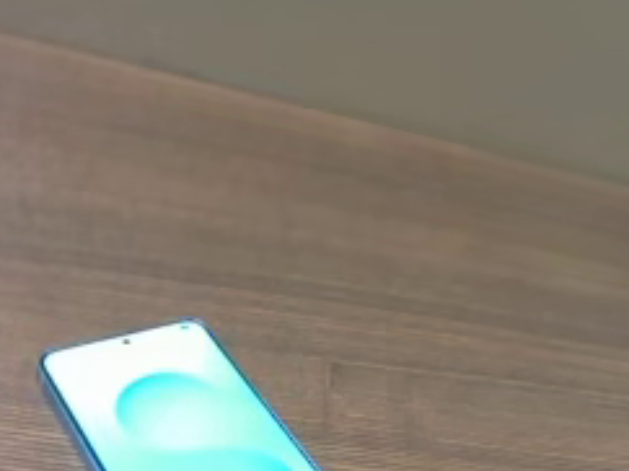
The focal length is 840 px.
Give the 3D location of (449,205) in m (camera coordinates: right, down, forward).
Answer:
(0.089, -0.019, 0.547)

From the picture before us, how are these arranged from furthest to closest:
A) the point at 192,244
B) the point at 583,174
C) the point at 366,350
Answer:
the point at 583,174, the point at 192,244, the point at 366,350

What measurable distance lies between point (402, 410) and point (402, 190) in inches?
8.20

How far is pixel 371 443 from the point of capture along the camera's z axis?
350 millimetres

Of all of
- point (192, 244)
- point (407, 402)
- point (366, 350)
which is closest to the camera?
point (407, 402)

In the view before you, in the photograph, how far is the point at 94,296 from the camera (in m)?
0.393

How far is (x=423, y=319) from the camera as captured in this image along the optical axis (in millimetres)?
432

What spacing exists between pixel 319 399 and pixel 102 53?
34.3 cm

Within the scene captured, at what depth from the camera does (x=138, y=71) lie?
602mm

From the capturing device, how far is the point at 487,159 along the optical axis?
62.5 centimetres

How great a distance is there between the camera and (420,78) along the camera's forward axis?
0.615 meters

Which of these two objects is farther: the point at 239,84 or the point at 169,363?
the point at 239,84

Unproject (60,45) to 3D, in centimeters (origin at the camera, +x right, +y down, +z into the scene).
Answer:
(-16.6, -12.8, 60.5)

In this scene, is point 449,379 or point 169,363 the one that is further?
point 449,379

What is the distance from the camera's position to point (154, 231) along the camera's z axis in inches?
17.48

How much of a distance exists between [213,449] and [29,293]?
0.390 ft

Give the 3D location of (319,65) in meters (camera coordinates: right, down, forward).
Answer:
(0.006, -0.121, 0.611)

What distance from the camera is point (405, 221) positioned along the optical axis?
0.516 m

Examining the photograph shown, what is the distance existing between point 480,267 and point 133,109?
0.237 metres

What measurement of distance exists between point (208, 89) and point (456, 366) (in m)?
0.294

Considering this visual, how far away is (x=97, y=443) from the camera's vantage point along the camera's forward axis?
31.2 cm

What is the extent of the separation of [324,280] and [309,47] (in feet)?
0.736

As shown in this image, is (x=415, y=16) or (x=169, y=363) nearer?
(x=169, y=363)
